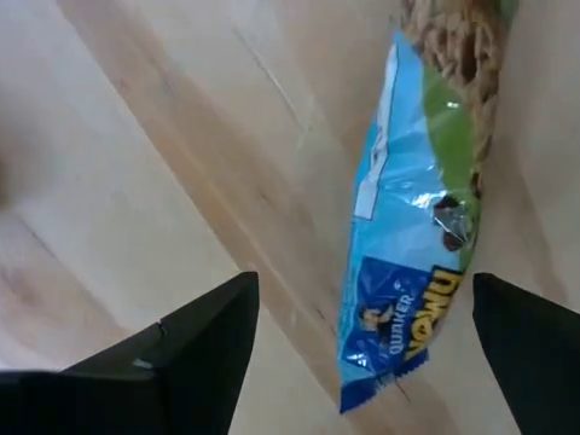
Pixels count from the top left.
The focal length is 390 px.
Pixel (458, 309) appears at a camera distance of 0.140 m.
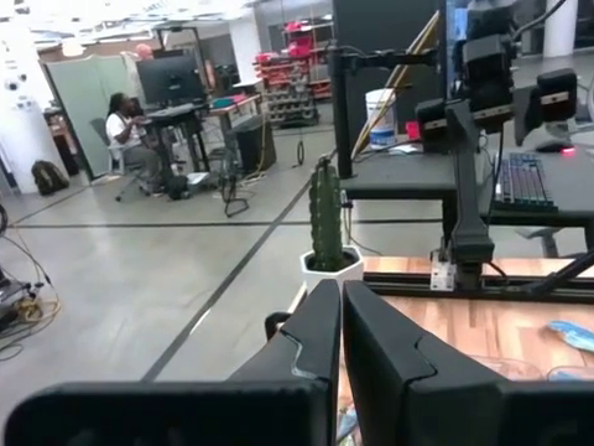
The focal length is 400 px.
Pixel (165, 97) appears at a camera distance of 4.439 m.
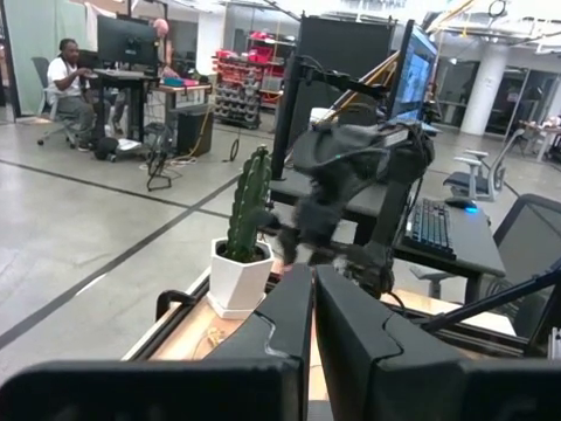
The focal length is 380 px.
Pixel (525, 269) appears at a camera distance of 1.224 m.
